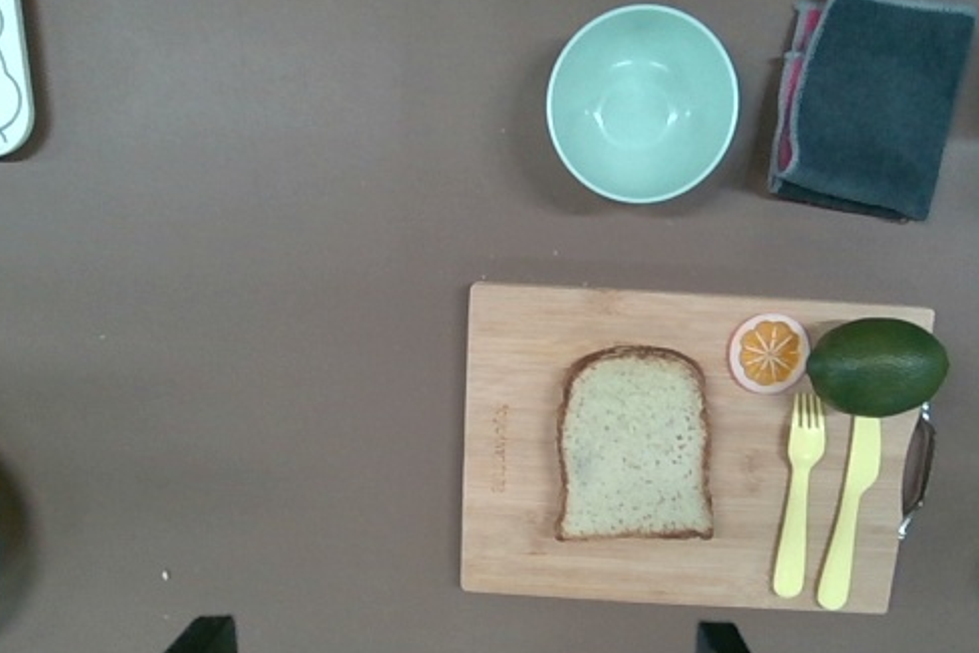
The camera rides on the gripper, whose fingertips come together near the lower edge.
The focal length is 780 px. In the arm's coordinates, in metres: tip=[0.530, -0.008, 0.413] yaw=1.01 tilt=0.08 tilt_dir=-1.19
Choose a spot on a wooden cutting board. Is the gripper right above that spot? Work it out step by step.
Wooden cutting board: at (527, 332)
Where the gripper would land: (530, 341)
Offset right in the picture: about -0.001 m
Offset up in the picture: about 0.006 m
Picture right, in the arm's axes = (cos(yaw), sin(yaw)) = (cos(1.01), sin(1.01)) = (0.532, 0.847)
Picture up, in the arm's axes = (-sin(yaw), cos(yaw)) = (-0.847, 0.532)
Move = offset right * picture right + offset up * picture up = -0.001 * (0.532, 0.847) + 0.006 * (-0.847, 0.532) = (-0.006, 0.002) m
Target = tip + move = (0.530, -0.008) + (-0.006, 0.002) = (0.524, -0.006) m
Distance to move = sqrt((-0.006)^2 + 0.002^2) = 0.006 m
Lined up (within 0.02 m)? 0.006 < 0.02, so yes
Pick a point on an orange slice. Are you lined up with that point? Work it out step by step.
Orange slice: at (768, 344)
Where the gripper would land: (530, 341)
Offset right in the picture: about 0.169 m
Offset up in the picture: about -0.002 m
Picture right, in the arm's axes = (cos(yaw), sin(yaw)) = (cos(1.01), sin(1.01)) = (0.532, 0.847)
Picture up, in the arm's axes = (-sin(yaw), cos(yaw)) = (-0.847, 0.532)
Move = offset right * picture right + offset up * picture up = 0.169 * (0.532, 0.847) + (-0.002) * (-0.847, 0.532) = (0.092, 0.142) m
Target = tip + move = (0.530, -0.008) + (0.092, 0.142) = (0.622, 0.134) m
Distance to move = sqrt(0.092^2 + 0.142^2) = 0.169 m
Lined up (within 0.02 m)? 0.169 >= 0.02, so no
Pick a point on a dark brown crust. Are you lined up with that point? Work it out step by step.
Dark brown crust: at (626, 352)
Where the gripper would land: (530, 341)
Offset right in the picture: about 0.068 m
Offset up in the picture: about -0.007 m
Picture right, in the arm's axes = (cos(yaw), sin(yaw)) = (cos(1.01), sin(1.01)) = (0.532, 0.847)
Picture up, in the arm's axes = (-sin(yaw), cos(yaw)) = (-0.847, 0.532)
Move = offset right * picture right + offset up * picture up = 0.068 * (0.532, 0.847) + (-0.007) * (-0.847, 0.532) = (0.042, 0.054) m
Target = tip + move = (0.530, -0.008) + (0.042, 0.054) = (0.572, 0.046) m
Distance to move = sqrt(0.042^2 + 0.054^2) = 0.068 m
Lined up (within 0.02 m)? 0.068 >= 0.02, so no
